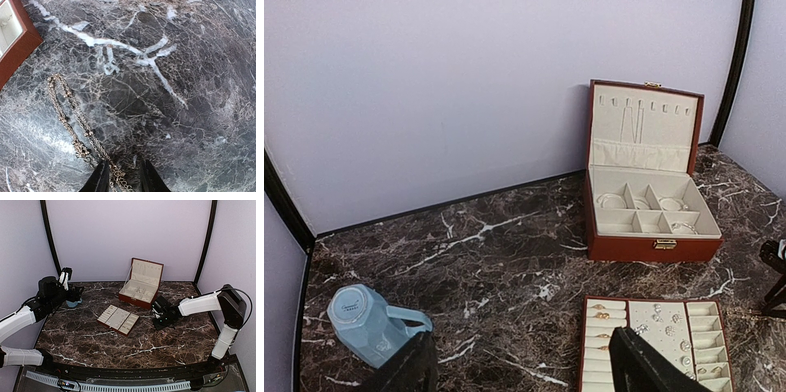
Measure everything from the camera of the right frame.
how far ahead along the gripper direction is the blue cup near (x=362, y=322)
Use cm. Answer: 10.4
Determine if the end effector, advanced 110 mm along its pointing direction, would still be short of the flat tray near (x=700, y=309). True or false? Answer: true
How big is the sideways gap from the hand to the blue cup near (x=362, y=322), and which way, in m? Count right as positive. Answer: -0.165
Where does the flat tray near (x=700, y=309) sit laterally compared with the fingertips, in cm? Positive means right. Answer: 26.3
